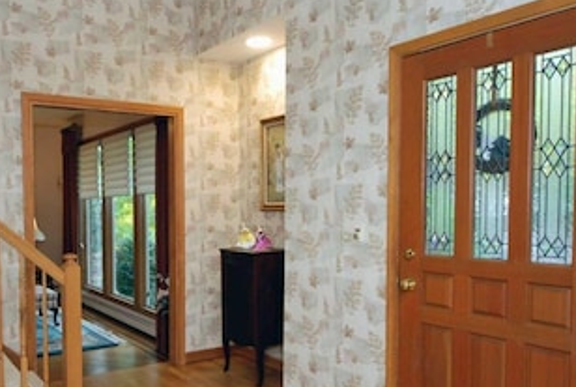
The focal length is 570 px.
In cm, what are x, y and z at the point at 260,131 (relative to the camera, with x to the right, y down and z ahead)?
(-24, -48, 463)

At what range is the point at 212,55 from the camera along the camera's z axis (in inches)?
181

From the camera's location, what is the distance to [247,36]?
13.7ft

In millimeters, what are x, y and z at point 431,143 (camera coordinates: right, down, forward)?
(648, -227, 2907)

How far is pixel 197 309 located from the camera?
4.64 meters

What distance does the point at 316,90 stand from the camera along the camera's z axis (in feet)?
11.4

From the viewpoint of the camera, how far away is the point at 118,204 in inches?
255

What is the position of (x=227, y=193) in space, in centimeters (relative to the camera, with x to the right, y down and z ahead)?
(-52, 1, 479)

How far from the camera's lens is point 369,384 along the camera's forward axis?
122 inches

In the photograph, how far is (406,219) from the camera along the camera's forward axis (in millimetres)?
2960

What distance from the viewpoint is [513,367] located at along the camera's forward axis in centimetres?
254

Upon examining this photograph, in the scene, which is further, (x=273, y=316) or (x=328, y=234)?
(x=273, y=316)

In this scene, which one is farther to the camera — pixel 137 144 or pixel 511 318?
pixel 137 144

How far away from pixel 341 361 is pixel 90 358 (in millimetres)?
2455

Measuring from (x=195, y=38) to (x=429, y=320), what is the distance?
2.90 meters

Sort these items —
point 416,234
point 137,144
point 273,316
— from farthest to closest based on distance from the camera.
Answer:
point 137,144
point 273,316
point 416,234

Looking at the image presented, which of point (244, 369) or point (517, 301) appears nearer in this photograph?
point (517, 301)

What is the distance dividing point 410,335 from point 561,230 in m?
0.87

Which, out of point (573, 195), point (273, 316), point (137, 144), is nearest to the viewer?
point (573, 195)

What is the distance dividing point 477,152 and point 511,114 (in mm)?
207

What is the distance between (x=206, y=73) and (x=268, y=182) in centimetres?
102

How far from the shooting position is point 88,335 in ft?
17.9

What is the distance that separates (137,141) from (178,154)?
1.58m
